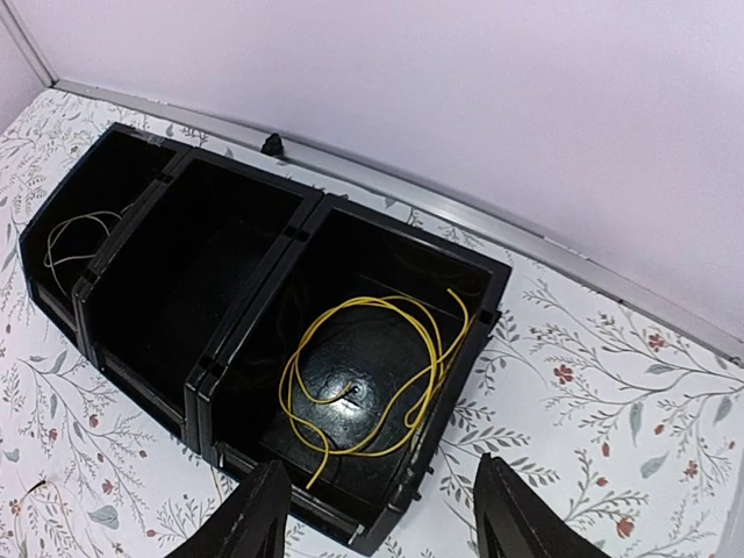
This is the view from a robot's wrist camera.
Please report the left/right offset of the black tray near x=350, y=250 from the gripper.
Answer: 0.6 in left
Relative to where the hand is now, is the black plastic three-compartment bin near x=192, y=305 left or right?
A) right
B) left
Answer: B) left
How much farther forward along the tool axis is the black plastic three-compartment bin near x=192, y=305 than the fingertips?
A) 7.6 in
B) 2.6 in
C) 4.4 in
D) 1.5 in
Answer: A) 7.6 in
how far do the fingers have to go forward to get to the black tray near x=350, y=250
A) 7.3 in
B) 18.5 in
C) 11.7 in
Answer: A) 7.3 in
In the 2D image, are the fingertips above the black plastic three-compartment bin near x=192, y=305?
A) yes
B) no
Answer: B) no
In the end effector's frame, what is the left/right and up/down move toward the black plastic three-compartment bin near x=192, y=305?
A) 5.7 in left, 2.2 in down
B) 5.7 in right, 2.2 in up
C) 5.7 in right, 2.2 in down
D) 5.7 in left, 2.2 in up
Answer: A) 5.7 in left, 2.2 in down
